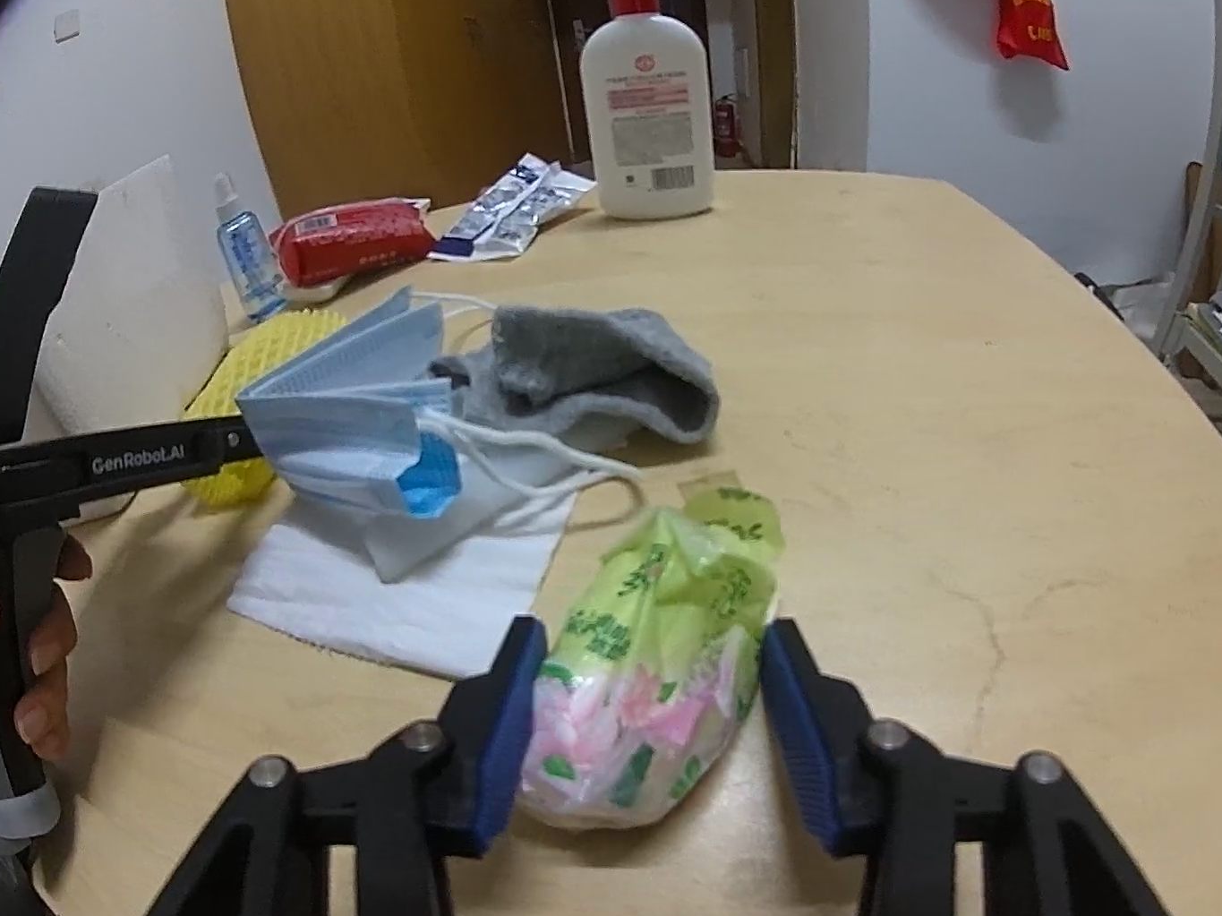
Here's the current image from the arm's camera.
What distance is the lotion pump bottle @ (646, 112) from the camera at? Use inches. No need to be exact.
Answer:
11 in
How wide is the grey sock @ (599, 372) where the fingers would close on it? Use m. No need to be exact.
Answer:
0.04 m
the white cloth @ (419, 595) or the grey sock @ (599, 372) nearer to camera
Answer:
the white cloth
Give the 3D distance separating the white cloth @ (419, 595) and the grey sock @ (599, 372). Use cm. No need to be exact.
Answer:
9 cm
